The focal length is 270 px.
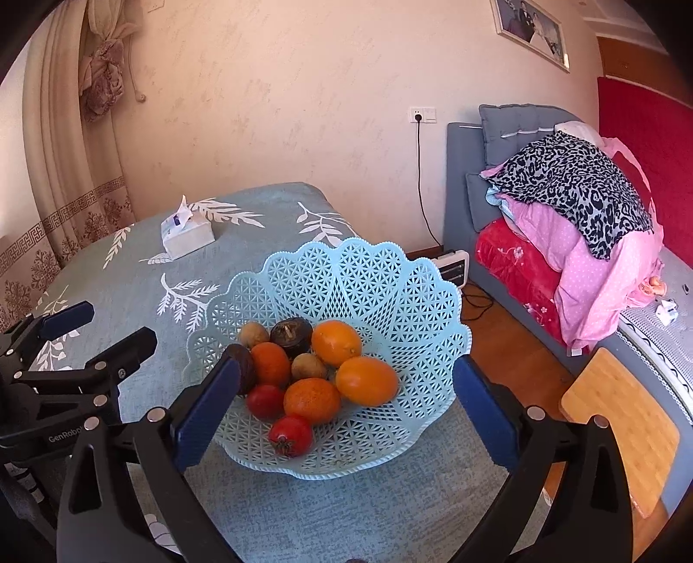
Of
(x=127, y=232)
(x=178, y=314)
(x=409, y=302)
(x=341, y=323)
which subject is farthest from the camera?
(x=127, y=232)

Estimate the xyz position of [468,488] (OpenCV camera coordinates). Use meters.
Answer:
(0.077, 0.126, 0.114)

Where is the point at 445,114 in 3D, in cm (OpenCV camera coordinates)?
(57.8, -95.5, 119.9)

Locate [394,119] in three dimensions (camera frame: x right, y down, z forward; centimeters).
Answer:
(26.3, -84.1, 115.5)

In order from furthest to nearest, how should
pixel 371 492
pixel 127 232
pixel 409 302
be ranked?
pixel 127 232
pixel 409 302
pixel 371 492

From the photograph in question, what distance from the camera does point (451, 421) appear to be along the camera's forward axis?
15.8cm

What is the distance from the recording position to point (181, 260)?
397 mm

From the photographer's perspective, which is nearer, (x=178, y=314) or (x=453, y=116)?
(x=178, y=314)

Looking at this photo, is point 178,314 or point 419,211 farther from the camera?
point 419,211

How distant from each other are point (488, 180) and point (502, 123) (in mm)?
360

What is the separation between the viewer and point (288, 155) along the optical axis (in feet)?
3.655

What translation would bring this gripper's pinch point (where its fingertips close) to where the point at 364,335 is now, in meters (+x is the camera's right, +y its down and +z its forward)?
(0.018, 0.009, 0.104)

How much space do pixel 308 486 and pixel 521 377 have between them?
1137 mm

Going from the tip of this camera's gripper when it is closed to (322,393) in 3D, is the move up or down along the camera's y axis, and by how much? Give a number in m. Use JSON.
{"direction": "down", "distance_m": 0.034}

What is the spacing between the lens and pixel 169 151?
907mm

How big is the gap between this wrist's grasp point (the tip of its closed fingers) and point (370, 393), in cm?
5.2

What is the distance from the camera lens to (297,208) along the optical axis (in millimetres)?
514

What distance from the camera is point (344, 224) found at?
1.415 ft

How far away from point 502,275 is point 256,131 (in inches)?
52.99

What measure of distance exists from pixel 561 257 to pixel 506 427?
1.130 metres

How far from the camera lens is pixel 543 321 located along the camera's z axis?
3.053 feet

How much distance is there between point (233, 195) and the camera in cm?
59.1

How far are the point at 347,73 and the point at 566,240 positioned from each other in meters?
1.202

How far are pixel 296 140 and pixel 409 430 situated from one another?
1237 millimetres

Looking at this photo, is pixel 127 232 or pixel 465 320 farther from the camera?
pixel 465 320

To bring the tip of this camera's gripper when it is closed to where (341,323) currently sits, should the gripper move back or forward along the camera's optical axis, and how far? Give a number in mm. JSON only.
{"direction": "forward", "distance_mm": 76}

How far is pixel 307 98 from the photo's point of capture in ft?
3.251
